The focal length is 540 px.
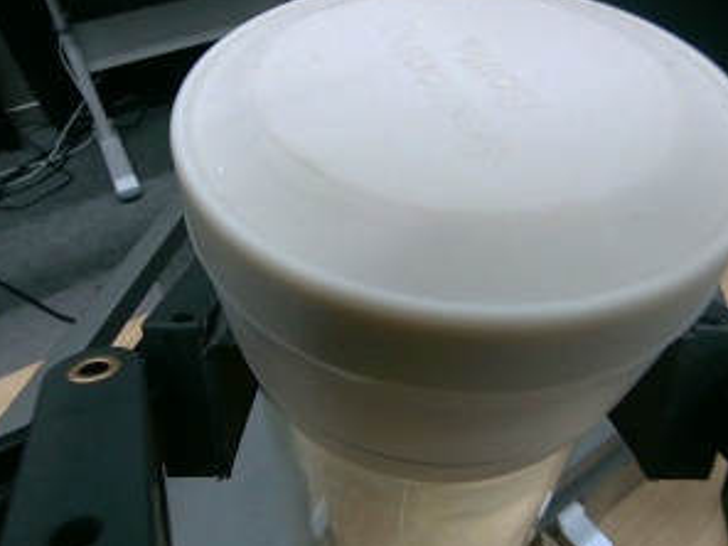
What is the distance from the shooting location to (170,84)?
6.621ft

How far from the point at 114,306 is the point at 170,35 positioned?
1817mm

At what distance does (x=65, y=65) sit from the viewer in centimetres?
169.9

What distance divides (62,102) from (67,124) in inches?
3.10

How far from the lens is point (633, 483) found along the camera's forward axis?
29.7 centimetres

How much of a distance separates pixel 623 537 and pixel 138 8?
6.559 feet

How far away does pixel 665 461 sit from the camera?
8.0cm

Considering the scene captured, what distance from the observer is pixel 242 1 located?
6.101 ft

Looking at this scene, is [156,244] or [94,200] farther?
[94,200]

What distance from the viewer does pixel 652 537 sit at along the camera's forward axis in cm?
27.6

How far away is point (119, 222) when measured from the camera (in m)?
1.523

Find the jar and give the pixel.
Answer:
(468, 254)

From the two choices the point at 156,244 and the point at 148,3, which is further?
the point at 148,3

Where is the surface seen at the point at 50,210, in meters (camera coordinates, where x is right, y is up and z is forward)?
(-0.921, 0.185, 1.576)

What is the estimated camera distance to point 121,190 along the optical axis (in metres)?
1.566

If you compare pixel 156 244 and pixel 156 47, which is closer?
pixel 156 244

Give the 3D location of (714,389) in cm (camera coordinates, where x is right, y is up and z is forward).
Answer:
(5.1, -1.7, 7.6)

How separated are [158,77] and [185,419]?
2.177 meters
